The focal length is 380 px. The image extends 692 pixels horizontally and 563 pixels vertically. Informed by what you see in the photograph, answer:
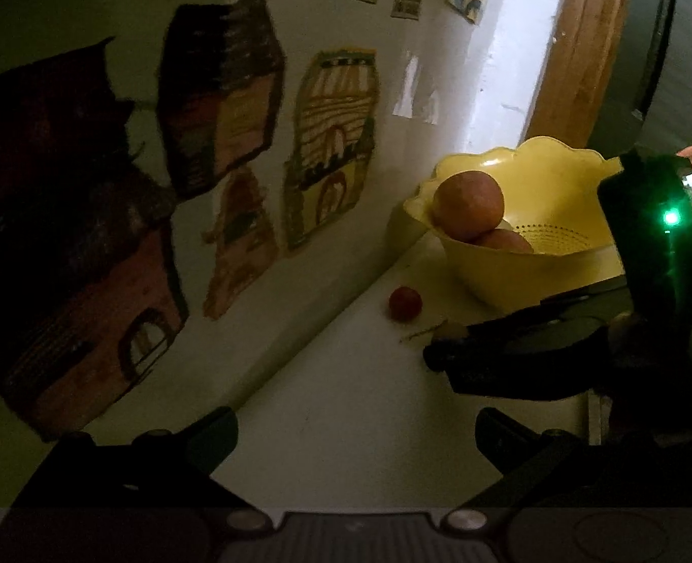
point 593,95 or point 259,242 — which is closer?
point 259,242

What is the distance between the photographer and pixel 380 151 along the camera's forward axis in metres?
0.227

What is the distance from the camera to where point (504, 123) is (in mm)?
404

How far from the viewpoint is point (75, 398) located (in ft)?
0.304

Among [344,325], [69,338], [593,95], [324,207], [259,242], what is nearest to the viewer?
[69,338]

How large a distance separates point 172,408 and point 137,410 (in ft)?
0.067

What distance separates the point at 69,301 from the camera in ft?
0.275

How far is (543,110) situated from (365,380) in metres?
0.371

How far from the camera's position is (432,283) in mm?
326

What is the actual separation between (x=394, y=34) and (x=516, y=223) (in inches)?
10.46

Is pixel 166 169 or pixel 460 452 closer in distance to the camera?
pixel 166 169

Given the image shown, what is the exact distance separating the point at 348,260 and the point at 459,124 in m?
0.229

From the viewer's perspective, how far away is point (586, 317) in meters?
0.146

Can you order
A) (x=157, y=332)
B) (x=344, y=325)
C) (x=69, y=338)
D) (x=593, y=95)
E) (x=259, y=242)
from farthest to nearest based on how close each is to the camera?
(x=593, y=95) → (x=344, y=325) → (x=259, y=242) → (x=157, y=332) → (x=69, y=338)

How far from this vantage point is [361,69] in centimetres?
16.8

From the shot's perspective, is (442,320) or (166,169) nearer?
(166,169)

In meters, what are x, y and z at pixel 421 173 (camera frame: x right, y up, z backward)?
(0.067, 0.098, -0.325)

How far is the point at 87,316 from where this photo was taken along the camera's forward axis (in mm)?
91

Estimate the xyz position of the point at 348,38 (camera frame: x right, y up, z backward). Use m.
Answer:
(0.000, 0.112, -0.146)

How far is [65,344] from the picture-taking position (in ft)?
0.281

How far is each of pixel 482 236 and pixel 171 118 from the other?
25.9cm

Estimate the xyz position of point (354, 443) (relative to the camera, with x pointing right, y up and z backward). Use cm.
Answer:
(0.4, -8.9, -19.4)

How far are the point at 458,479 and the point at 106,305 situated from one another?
19.1 cm
